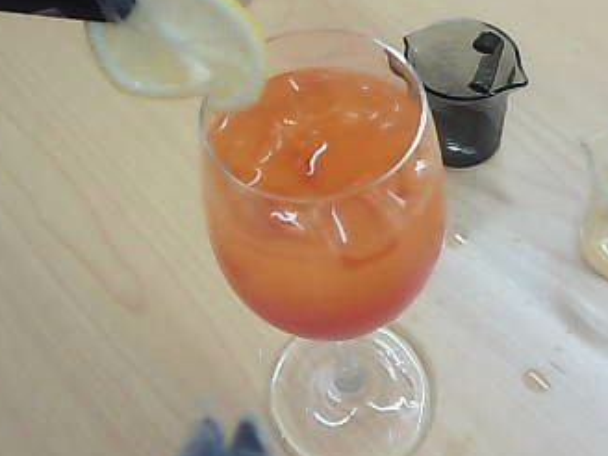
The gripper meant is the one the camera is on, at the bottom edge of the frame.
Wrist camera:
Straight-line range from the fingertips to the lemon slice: 15.0 cm.
